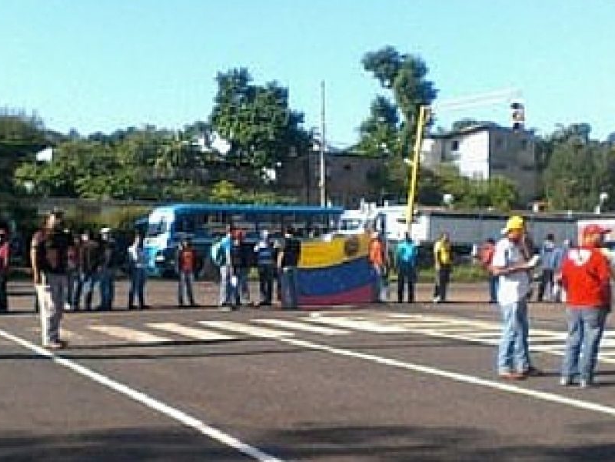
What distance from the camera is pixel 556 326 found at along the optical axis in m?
23.2

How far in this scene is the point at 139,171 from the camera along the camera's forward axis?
79.2 metres

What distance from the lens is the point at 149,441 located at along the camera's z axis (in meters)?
9.81

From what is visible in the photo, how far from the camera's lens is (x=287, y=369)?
14867mm

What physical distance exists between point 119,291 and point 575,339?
76.5 feet

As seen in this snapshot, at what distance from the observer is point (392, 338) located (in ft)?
64.1

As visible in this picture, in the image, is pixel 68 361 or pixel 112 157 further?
pixel 112 157

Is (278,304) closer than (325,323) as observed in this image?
No

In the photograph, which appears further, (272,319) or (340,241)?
(340,241)

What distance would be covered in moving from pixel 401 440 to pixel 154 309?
658 inches

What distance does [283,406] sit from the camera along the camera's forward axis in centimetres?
1180

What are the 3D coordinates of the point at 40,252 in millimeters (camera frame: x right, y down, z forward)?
(-3414, 280, 16936)

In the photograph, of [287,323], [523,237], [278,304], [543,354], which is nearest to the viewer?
[523,237]

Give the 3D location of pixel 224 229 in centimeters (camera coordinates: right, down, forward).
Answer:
(-317, -7, 5108)

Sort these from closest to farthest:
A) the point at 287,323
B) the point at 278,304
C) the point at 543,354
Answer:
the point at 543,354, the point at 287,323, the point at 278,304

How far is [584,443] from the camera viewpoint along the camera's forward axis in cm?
997

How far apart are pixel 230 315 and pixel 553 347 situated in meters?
7.72

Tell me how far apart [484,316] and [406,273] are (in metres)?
5.33

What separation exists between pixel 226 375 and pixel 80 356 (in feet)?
9.17

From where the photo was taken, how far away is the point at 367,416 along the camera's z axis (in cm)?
1118

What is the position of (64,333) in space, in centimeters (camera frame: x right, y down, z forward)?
(-358, 152, 1957)

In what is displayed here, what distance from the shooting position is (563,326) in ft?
76.0

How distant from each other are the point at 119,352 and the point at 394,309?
37.0ft
